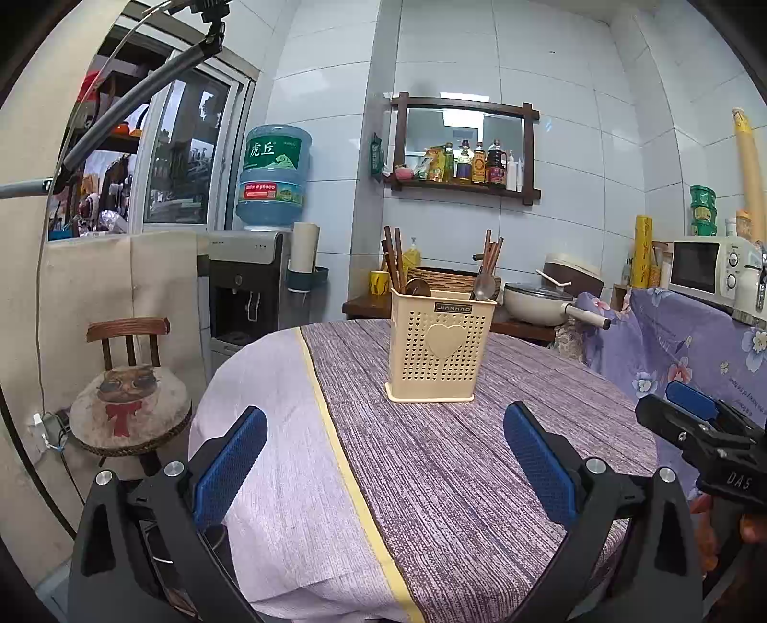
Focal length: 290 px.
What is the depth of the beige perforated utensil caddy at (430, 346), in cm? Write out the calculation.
Real size ≈ 13.6 cm
Endpoints: (389, 344), (484, 350)
Apparent size = √((484 − 389)² + (350 − 344)²) = 95 px
Depth = focal length × real size ÷ apparent size = 290 × 13.6 ÷ 95 = 41.5 cm
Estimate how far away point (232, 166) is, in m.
0.980
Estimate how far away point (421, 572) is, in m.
0.153
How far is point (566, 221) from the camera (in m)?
1.217
